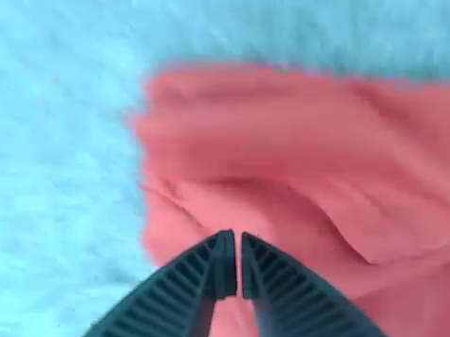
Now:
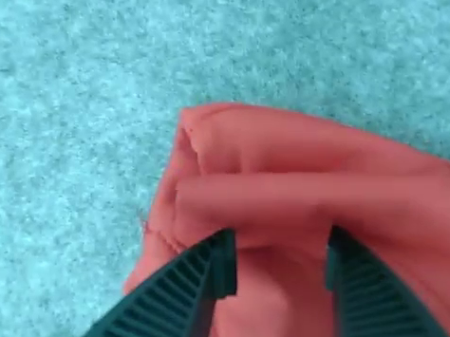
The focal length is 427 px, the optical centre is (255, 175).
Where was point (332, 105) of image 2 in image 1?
[298, 32]
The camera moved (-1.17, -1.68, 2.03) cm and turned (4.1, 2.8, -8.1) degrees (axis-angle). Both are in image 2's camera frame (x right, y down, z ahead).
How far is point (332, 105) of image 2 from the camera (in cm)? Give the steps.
Same point in image 1: (298, 32)
Lens distortion: small
With the camera's turn undone = (298, 32) rotated by (-4.1, -2.8, 8.1) degrees = (293, 72)
Shift in x = 293 - 332 = -39 px
Pixels from centre = 293 - 255 = 38 px
Depth = (focal length × move right - pixels from centre × move ahead) / shift = (427 × (-1.17) - 38 × 2.03) / (-39) = (-499.59 - 77.14) / (-39) = -576.73 / (-39) = 14.8 cm
